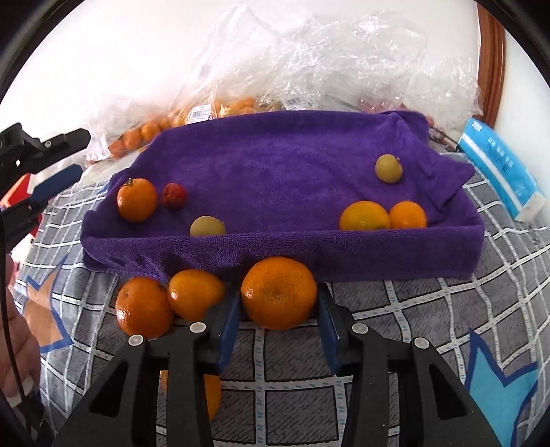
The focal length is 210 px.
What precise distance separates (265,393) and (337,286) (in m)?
0.078

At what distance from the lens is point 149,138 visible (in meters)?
0.318

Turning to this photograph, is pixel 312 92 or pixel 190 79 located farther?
pixel 190 79

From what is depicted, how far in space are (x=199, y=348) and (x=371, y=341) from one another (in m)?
0.064

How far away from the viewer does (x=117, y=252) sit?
0.120m

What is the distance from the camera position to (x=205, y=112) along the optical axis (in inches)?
11.59

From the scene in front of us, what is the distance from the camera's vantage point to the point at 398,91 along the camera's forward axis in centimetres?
22.2

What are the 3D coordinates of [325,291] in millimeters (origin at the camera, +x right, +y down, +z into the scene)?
(23, 29, 104)

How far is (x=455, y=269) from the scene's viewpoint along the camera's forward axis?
4.38 inches

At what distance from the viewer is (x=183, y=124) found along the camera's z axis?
316mm

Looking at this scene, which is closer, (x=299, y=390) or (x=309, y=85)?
(x=299, y=390)

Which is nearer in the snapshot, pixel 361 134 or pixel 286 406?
pixel 286 406

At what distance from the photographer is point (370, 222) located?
0.395 feet

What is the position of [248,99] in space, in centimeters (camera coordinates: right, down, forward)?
(-5.2, -22.5, 30.0)

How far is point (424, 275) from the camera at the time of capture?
118 millimetres

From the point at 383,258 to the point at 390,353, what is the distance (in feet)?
0.203

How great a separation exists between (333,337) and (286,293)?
0.105 ft

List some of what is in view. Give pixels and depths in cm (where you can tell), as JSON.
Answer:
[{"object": "purple towel", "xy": [275, 165], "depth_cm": 21.0}, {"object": "small red fruit", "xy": [175, 195], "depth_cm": 16.9}, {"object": "blue tissue pack", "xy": [498, 168]}]
